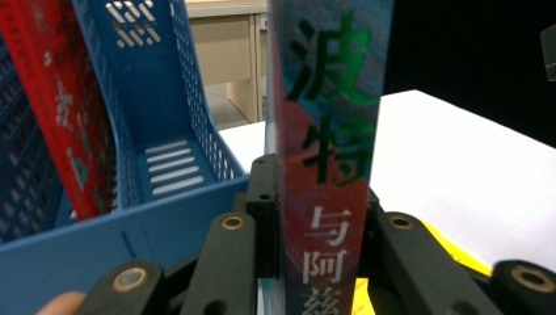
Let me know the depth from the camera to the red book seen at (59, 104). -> 0.188 meters
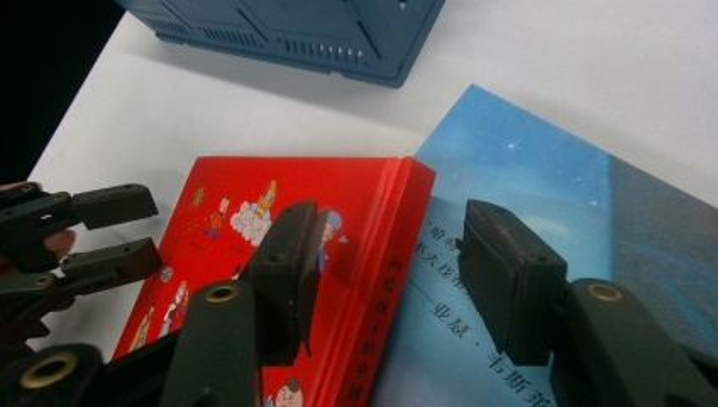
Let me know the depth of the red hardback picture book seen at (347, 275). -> 0.106 meters
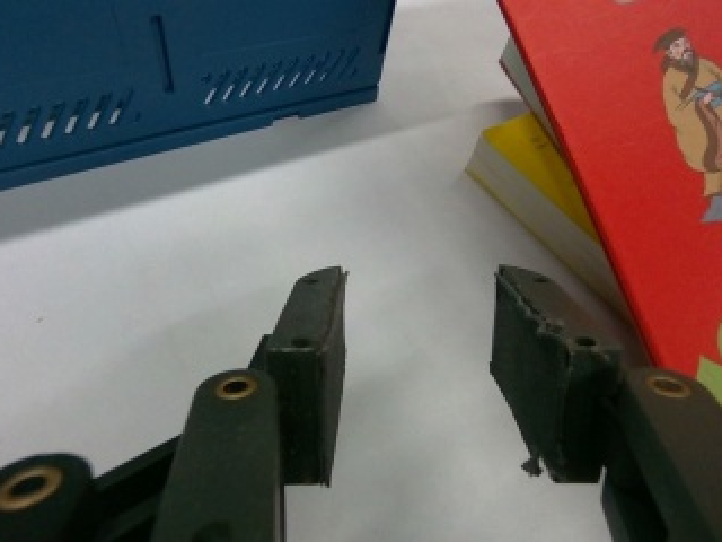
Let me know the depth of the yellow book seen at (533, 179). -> 0.169 meters
